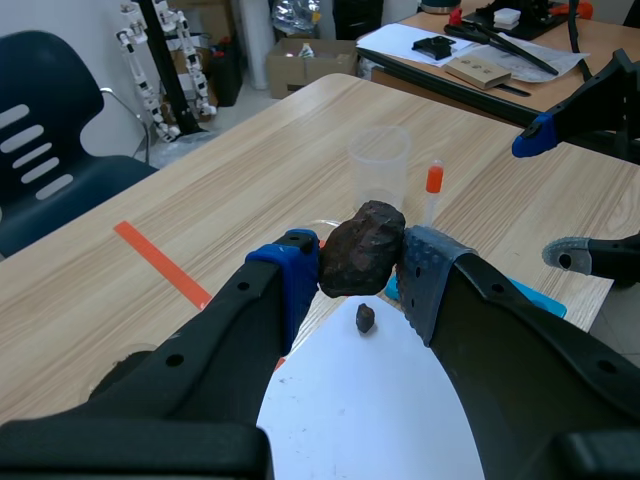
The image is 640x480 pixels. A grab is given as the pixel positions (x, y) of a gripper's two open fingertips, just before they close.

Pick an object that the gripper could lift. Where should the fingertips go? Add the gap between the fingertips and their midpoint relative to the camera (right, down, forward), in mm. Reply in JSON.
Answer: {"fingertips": [[346, 321], [386, 323]], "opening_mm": 40, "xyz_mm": [44, 77, 402]}

